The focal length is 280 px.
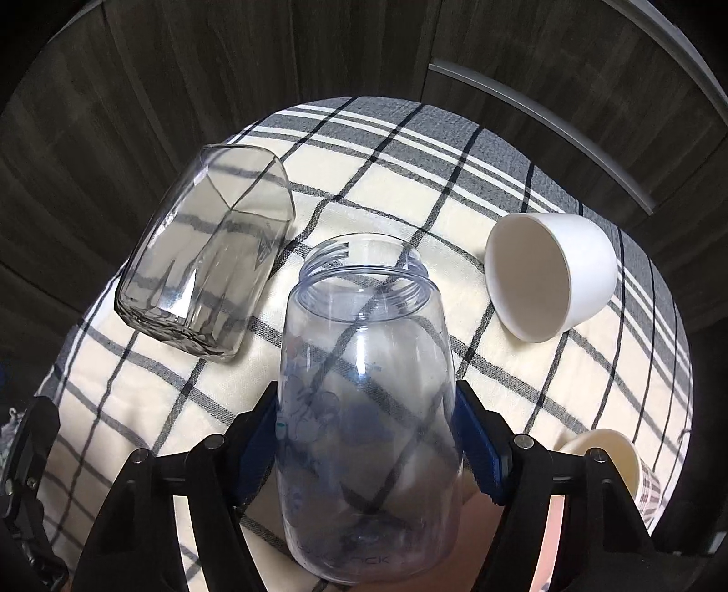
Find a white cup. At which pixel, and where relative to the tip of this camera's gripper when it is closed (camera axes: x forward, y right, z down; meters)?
(549, 278), offset (-0.020, 0.082, -0.052)

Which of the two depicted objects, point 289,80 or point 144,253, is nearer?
point 144,253

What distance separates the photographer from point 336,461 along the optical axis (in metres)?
0.075

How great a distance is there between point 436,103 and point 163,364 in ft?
2.211

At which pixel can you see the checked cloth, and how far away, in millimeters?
(136, 409), 121 millimeters

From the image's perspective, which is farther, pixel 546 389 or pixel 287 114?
pixel 287 114

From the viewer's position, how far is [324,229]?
0.550ft

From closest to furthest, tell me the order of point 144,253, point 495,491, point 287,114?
point 495,491 < point 144,253 < point 287,114

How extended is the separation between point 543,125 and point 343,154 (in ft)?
1.601

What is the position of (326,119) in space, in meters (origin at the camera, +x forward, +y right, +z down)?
(0.210, -0.038, -0.176)

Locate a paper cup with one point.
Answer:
[626, 461]

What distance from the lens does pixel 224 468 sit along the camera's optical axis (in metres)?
0.064

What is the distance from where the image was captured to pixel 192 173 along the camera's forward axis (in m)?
0.101

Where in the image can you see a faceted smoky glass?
[204,260]

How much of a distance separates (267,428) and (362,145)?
8.27 inches

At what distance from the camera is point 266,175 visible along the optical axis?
11.2 centimetres

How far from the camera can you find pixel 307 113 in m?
0.213

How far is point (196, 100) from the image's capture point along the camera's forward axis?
0.387 m

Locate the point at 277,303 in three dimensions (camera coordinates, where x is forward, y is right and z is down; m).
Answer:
(0.150, -0.050, -0.005)

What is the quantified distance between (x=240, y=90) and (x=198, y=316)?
70.3cm

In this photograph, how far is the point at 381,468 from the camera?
0.244ft
